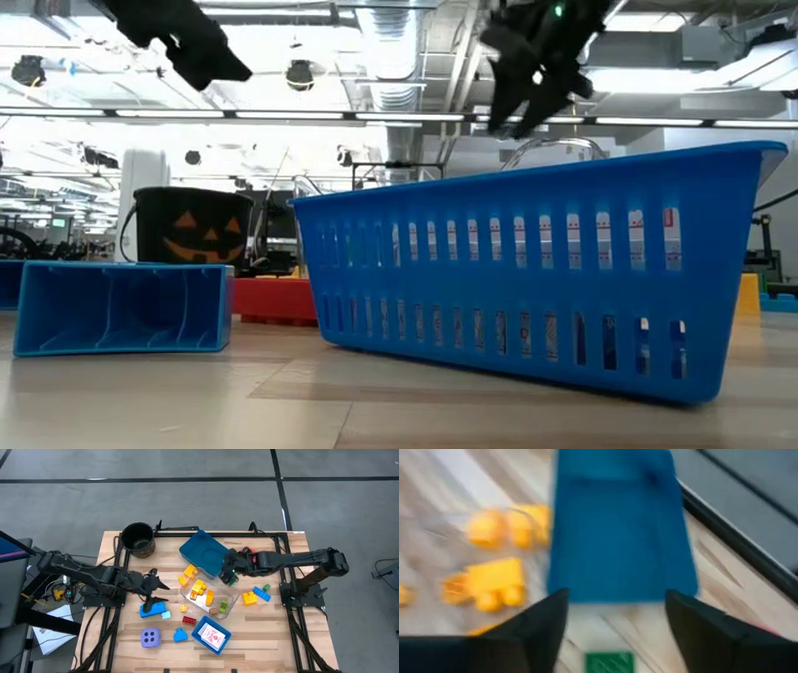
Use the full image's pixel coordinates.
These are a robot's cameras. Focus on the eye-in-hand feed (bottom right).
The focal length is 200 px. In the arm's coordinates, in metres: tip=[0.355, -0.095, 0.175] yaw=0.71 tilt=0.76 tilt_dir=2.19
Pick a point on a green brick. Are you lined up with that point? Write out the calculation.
Green brick: pixel (609, 662)
Spot straight below the gripper: (594, 627)
Offset right in the picture ~ 0.018 m
Offset up in the picture ~ -0.044 m
Picture right, in the arm's axes = (cos(yaw), sin(yaw)) = (cos(0.71), sin(0.71)) = (0.758, 0.652)
Picture up, in the arm's axes = (-sin(yaw), cos(yaw)) = (-0.652, 0.758)
Move = offset right * picture right + offset up * picture up = 0.018 * (0.758, 0.652) + (-0.044) * (-0.652, 0.758) = (0.042, -0.022) m
Goal = tip + move = (0.355, -0.095) + (0.042, -0.022) = (0.397, -0.117) m
Length of the move = sqrt(0.042**2 + (-0.022)**2) = 0.047 m
Lined up (within 0.02 m)? 0.047 >= 0.02, so no
